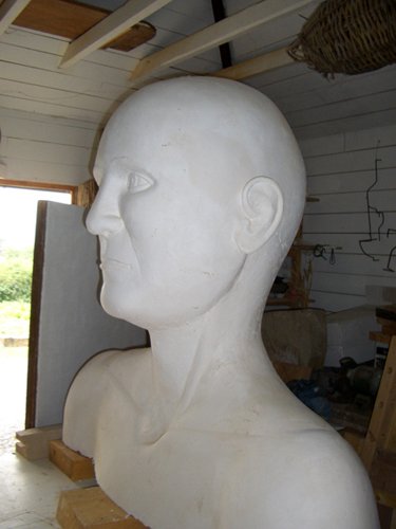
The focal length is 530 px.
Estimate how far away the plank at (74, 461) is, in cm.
333.8
